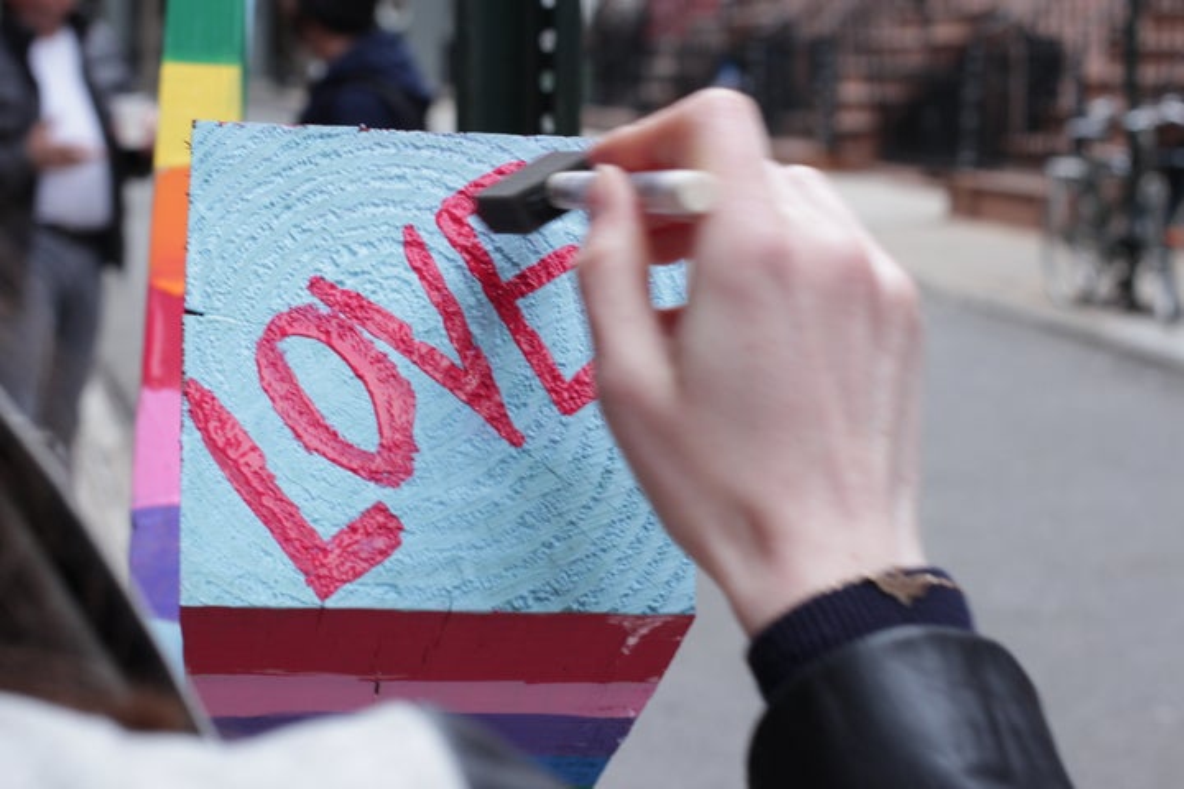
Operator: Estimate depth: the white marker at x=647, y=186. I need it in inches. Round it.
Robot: That's 35 in.
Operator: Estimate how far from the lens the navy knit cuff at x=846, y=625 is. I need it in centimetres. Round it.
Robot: Looks like 82 cm.
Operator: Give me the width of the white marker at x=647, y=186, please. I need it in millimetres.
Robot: Approximately 12 mm.
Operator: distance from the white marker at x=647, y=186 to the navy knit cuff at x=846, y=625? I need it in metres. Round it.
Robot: Around 0.17 m.
